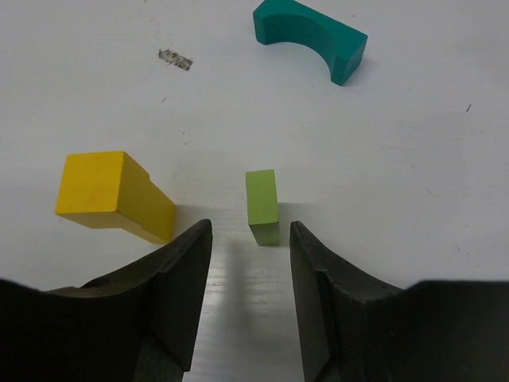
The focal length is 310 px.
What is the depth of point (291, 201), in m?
0.186
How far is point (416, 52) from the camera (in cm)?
21.6
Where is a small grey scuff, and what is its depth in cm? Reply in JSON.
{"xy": [172, 57], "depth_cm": 23.3}
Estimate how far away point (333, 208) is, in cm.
18.2
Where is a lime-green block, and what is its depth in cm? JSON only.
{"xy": [260, 182], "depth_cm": 13.7}
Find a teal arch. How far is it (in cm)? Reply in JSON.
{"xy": [281, 20], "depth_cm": 21.1}
